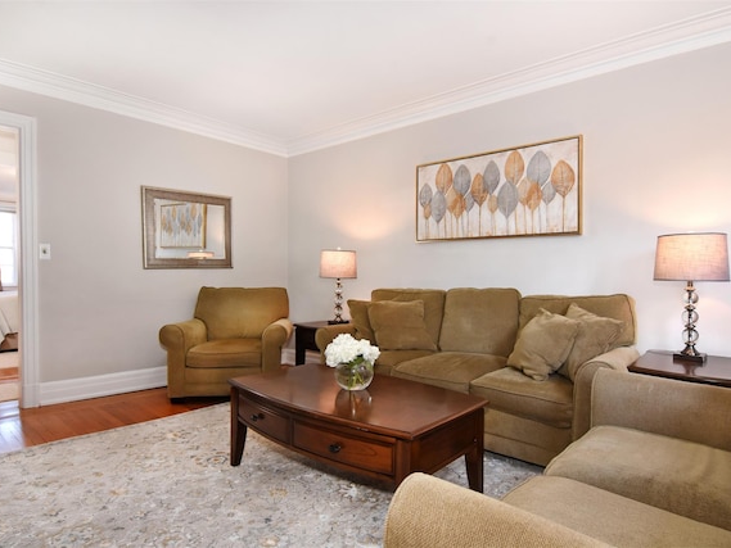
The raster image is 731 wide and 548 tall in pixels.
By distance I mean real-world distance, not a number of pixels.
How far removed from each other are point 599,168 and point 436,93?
141 centimetres

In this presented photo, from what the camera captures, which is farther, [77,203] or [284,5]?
[77,203]

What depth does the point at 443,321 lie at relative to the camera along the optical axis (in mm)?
3451

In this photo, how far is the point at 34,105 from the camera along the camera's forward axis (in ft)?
11.3

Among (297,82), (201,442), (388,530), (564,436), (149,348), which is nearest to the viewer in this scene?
(388,530)

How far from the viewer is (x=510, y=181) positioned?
11.2 feet

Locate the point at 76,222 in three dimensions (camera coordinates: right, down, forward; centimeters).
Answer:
(-234, -42, 366)

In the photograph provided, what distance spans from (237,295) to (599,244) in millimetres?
3072

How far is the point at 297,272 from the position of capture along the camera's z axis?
5.10 metres

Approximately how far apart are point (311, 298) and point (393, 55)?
2.71m

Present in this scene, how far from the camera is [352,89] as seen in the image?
11.8 feet

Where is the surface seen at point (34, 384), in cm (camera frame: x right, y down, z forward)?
(-254, 85, 346)

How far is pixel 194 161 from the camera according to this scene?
4374 mm

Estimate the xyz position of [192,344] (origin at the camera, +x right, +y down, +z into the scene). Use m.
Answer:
(-1.43, 0.58, 3.72)

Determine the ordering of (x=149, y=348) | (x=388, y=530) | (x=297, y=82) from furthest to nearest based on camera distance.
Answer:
(x=149, y=348) → (x=297, y=82) → (x=388, y=530)

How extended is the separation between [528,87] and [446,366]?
7.08 ft

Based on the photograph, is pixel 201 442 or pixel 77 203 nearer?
pixel 201 442

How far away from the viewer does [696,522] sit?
113 centimetres

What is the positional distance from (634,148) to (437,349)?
1900 millimetres

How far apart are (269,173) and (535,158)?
9.60 feet

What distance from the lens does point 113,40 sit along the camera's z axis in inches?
112

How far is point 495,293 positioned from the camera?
3.27 m
